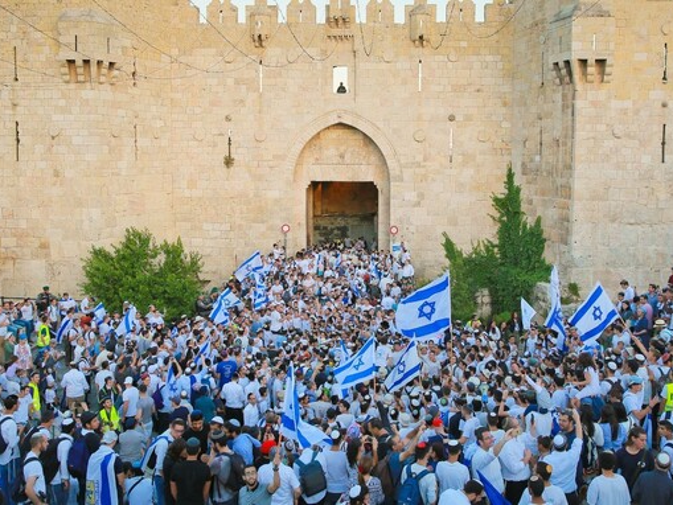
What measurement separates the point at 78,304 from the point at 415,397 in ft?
40.8

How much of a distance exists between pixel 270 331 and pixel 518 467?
913 centimetres

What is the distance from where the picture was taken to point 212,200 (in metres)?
26.1

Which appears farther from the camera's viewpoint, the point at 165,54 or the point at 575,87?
the point at 165,54

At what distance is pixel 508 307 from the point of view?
21.8 metres

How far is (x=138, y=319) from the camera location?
19.0 metres

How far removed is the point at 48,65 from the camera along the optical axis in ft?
74.5

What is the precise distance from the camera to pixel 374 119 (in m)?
25.8

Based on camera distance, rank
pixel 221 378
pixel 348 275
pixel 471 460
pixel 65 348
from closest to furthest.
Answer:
pixel 471 460, pixel 221 378, pixel 65 348, pixel 348 275

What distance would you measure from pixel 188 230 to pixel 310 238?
13.2ft

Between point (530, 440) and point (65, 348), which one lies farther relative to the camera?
point (65, 348)

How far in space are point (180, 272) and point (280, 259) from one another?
352 centimetres

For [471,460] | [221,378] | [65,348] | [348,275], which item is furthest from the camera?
[348,275]

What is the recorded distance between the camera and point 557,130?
22.2m

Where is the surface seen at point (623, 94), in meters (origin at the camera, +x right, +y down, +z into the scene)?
(6.87, -3.79, 21.02)

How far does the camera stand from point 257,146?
26.0m

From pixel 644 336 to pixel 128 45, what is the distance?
15381 millimetres

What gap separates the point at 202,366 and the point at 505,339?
722 cm

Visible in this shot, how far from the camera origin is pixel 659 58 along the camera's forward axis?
68.4 feet

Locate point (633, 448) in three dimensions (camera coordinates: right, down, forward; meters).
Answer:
(2.96, 1.96, 8.73)

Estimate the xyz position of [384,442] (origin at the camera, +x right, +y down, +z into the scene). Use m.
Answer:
(0.49, 1.97, 9.18)

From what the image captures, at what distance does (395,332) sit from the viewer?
1683cm

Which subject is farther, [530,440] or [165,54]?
[165,54]
